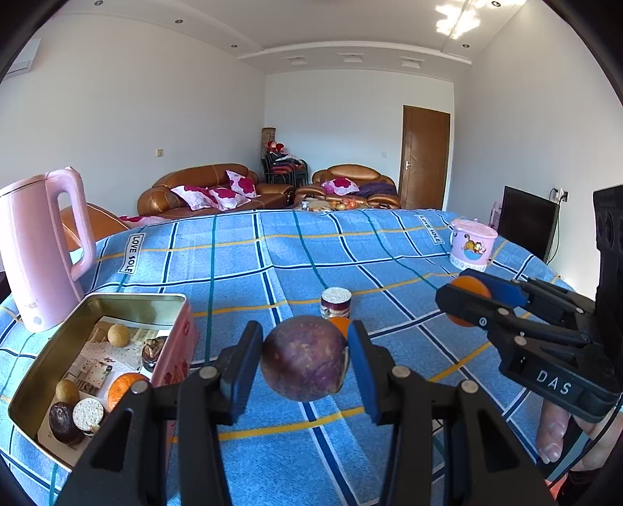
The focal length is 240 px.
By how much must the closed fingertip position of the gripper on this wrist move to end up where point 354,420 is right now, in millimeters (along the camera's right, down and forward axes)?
(38, 82, 19)

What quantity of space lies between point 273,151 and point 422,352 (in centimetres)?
420.8

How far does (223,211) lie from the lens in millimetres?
2183

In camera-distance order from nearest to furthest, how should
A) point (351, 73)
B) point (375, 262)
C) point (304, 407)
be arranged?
point (304, 407) → point (375, 262) → point (351, 73)

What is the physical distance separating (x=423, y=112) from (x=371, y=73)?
117.0 centimetres

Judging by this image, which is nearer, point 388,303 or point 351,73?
point 388,303

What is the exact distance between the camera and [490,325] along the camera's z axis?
0.098m

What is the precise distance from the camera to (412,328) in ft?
0.813

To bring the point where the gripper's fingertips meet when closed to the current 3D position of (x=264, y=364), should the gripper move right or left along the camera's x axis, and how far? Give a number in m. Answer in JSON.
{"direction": "left", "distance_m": 0.020}

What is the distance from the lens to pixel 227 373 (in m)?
0.077

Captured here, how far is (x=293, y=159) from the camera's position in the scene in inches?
147.96

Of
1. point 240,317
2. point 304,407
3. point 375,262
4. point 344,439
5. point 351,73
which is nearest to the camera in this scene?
point 344,439

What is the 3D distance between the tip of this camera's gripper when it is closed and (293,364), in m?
0.028

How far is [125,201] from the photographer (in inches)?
72.77

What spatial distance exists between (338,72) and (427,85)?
1.667m

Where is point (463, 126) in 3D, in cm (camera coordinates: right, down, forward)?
(263.6, -232.2, 278.0)

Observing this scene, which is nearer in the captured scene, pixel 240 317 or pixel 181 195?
pixel 240 317

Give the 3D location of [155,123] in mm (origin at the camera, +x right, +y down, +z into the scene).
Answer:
(-1665, -1590, 1919)

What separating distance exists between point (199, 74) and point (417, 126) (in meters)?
3.620

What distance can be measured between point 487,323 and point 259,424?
165 millimetres

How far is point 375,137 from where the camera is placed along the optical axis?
365.4cm

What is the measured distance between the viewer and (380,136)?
3622 mm

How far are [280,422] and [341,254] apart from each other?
0.994ft

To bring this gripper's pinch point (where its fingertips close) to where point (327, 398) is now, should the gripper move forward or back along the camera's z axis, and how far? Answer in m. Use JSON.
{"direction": "forward", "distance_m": 0.038}

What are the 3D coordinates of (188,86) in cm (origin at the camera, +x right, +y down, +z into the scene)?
(-148.9, -230.1, 212.5)

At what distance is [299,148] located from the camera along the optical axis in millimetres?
4073
